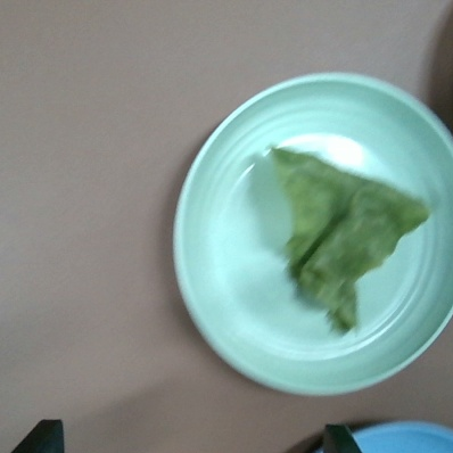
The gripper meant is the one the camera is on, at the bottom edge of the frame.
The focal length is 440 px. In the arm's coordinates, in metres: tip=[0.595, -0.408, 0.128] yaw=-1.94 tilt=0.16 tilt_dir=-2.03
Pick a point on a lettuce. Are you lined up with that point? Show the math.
Lettuce: pixel (344, 233)
Spot straight below the gripper: (175, 353)
Gap right in the picture ≈ 0.104 m
Gap up in the picture ≈ 0.077 m
Picture right, in the arm's axes = (cos(yaw), sin(yaw)) = (cos(-1.94), sin(-1.94)) = (-0.361, -0.933)
Picture up, in the arm's axes = (-sin(yaw), cos(yaw)) = (0.933, -0.361)
Move = gap right × picture right + gap up × picture up = 0.104 × (-0.361, -0.933) + 0.077 × (0.933, -0.361) = (0.034, -0.125) m
Target = tip + move = (0.595, -0.408) + (0.034, -0.125) = (0.629, -0.533) m
Length of the move = √(0.034² + (-0.125)²) = 0.130 m
Lined up (within 0.02 m)? 0.130 ≥ 0.02, so no
